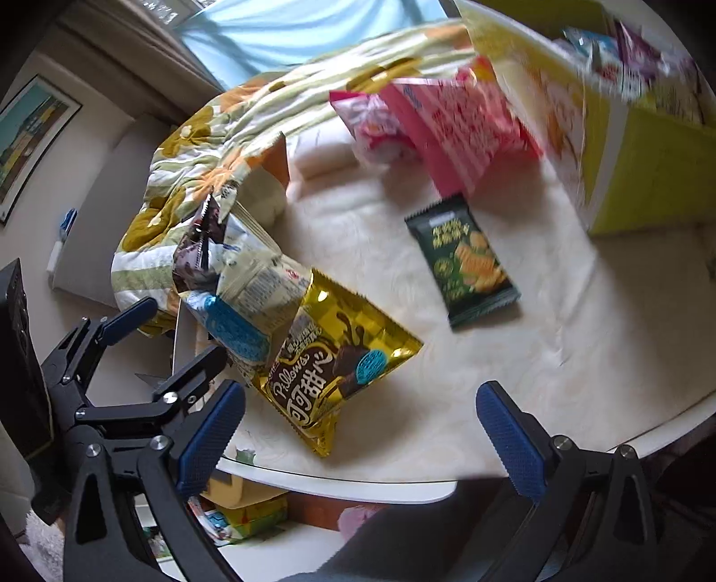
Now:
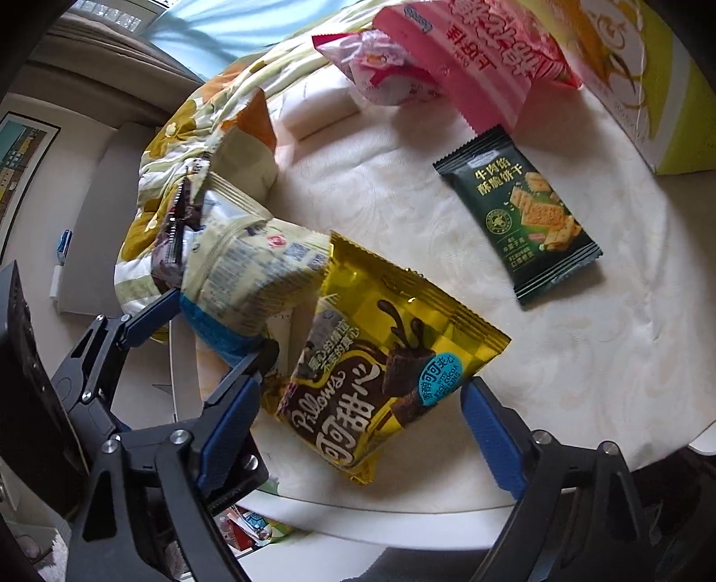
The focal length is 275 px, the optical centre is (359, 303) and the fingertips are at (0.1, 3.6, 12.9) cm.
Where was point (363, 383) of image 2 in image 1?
[320, 364]
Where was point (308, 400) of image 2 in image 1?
[284, 374]
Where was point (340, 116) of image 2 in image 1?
[342, 165]
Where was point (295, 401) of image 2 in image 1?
[276, 374]
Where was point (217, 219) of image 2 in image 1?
[250, 246]
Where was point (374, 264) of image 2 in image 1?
[336, 289]
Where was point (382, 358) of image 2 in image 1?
[335, 350]
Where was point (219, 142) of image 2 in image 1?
[245, 175]
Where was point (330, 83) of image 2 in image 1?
[337, 135]
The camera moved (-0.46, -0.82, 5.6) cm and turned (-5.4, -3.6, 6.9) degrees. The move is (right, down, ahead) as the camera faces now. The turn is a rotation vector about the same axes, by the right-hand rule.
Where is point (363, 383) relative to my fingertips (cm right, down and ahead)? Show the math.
Same point in image 1: (320, 364)
Lens distortion: small
With the camera's turn undone = (320, 364) rotated by (5.4, 3.6, -6.9) degrees = (344, 340)
Parallax in y = 340 - 383 = -43 px
Pixels from centre = 340 - 303 = 37 px
Depth = (focal length · move down - pixels from centre · move ahead) / parallax = (275 · (-0.82) - 37 · 5.6) / (-43) = (-225.5 - 207.2) / (-43) = -432.7 / (-43) = 10.1 cm
Right of the camera = (x - centre x) · depth / focal length = (363 - 359) · 10.1 / 275 = 0.1 cm
Down from the camera = (y - centre y) · depth / focal length = (383 - 303) · 10.1 / 275 = 2.9 cm
From the fingertips = (right, down, depth) - fingertips = (0.1, 2.9, 10.1) - (0.1, 3.6, 12.9) = (0.0, -0.7, -2.8) cm
If I closed now, would that point be between the fingertips? maybe
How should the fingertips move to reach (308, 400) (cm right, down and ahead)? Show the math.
Same point in image 1: (284, 374)
Lens distortion: small
With the camera's turn undone = (284, 374) rotated by (5.4, 3.6, -6.9) degrees = (311, 353)
Parallax in y = 353 - 400 = -47 px
Pixels from centre = 353 - 303 = 50 px
Depth = (focal length · move down - pixels from centre · move ahead) / parallax = (275 · (-0.82) - 50 · 5.6) / (-47) = (-225.5 - 280) / (-47) = -505.5 / (-47) = 10.8 cm
Right of the camera ≈ -2.1 cm
Down from the camera ≈ 4.0 cm
From the fingertips = (right, down, depth) - fingertips = (-2.1, 4.0, 10.8) - (0.1, 3.6, 12.9) = (-2.2, 0.4, -2.1) cm
If I closed now, would that point be between the fingertips? maybe
